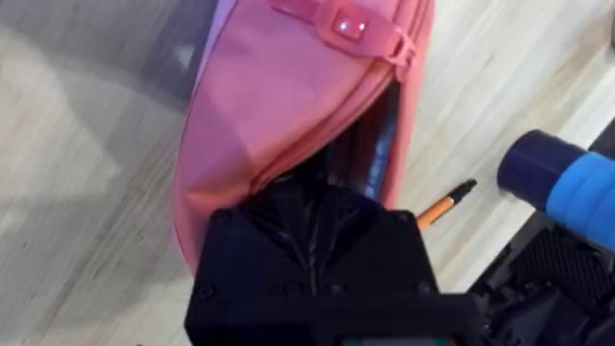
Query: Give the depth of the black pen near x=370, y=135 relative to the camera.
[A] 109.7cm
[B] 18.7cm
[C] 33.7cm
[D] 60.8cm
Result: B
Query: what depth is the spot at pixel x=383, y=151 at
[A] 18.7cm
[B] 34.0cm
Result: A
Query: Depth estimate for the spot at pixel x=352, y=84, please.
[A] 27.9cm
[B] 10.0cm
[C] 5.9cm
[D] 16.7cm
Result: D
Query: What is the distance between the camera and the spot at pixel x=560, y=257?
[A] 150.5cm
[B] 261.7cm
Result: B
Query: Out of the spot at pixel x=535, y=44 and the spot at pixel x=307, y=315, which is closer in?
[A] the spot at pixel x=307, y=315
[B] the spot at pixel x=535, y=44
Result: A
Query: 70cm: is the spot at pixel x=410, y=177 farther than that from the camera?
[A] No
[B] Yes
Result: A
